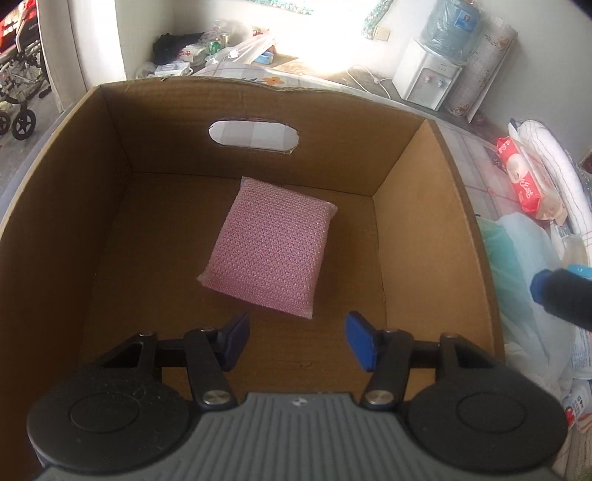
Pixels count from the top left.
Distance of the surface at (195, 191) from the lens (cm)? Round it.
Around 25 cm
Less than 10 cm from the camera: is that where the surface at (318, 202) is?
No
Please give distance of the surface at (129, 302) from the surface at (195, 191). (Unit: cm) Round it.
Around 12 cm
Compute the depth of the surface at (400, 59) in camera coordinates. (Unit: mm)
Around 1316 mm
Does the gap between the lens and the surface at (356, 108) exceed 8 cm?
Yes
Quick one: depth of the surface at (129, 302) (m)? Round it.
Around 0.19 m
